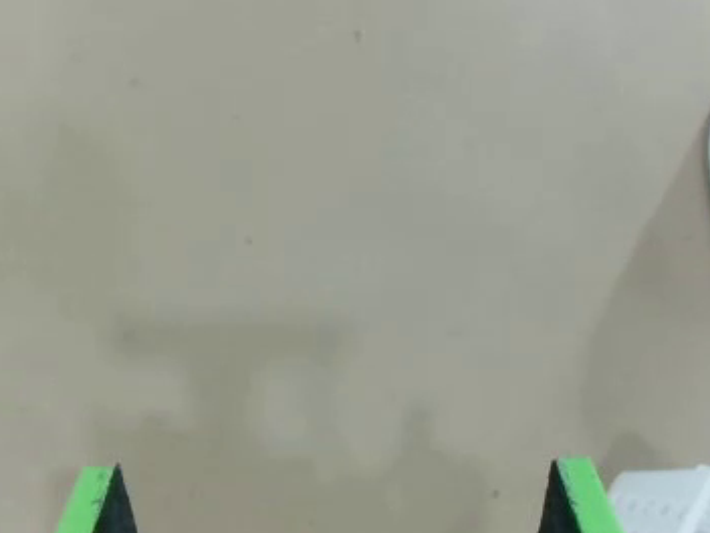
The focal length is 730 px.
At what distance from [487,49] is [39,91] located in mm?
177

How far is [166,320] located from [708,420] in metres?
0.224

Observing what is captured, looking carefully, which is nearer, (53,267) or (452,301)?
(53,267)

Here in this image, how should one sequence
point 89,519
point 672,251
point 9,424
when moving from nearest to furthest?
point 89,519
point 9,424
point 672,251

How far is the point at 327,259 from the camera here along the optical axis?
0.263 meters

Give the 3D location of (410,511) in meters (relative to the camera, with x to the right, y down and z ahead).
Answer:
(0.020, 0.089, 0.255)

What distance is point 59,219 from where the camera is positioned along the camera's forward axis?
0.247m

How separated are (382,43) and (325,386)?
0.134 metres

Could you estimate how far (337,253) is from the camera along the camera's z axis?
0.867ft

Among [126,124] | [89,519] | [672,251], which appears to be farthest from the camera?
[672,251]

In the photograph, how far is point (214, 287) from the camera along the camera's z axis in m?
0.254

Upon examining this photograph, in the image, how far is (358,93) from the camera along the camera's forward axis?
275 millimetres

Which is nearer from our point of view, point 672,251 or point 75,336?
point 75,336

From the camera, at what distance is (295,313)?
25.8cm

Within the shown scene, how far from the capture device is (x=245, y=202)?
0.261 meters

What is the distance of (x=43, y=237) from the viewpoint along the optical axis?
0.804 feet

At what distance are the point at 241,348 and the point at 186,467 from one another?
4.6cm

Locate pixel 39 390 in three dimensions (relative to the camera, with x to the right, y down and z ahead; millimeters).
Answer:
(-110, 43, 237)

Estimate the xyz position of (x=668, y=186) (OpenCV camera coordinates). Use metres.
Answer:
(0.135, -0.035, 0.296)

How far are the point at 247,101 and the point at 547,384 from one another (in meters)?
0.156

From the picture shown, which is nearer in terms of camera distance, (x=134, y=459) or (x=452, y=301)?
(x=134, y=459)

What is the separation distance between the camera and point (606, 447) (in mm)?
273

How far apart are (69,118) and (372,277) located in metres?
0.126
